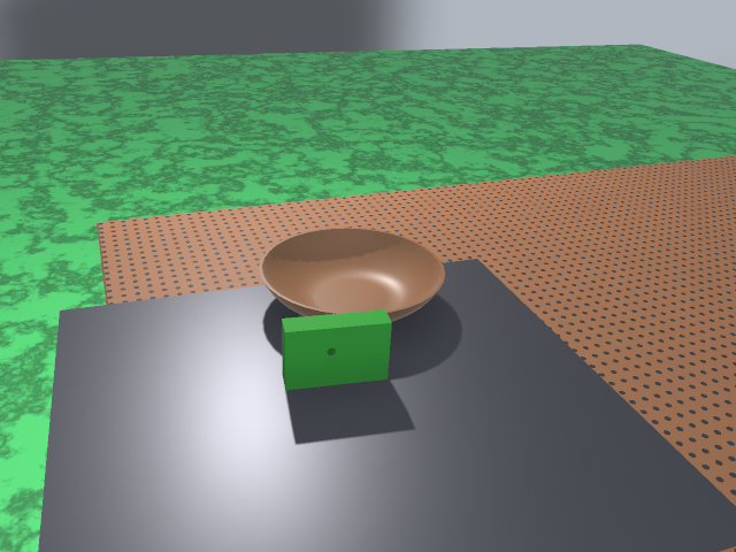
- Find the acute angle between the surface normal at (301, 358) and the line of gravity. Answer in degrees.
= 90
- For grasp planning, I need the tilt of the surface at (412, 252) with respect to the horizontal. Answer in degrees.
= 57
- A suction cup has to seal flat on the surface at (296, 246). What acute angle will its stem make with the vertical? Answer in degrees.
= 57
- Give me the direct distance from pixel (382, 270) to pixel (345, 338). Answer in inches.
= 7
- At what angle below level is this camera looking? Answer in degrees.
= 29
